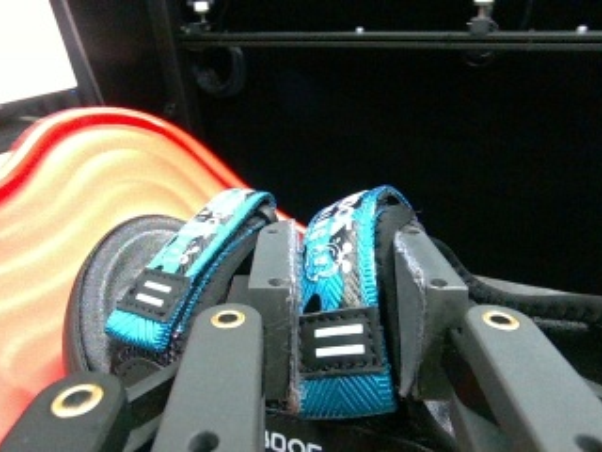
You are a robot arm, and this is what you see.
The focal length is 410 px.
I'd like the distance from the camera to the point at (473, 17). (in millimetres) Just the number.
1040
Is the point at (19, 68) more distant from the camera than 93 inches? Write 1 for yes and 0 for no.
0
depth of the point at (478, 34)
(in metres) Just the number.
1.020
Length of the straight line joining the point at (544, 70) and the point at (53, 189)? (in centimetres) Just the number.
120.6
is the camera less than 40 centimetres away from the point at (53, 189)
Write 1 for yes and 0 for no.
1
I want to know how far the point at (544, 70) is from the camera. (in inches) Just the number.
41.9
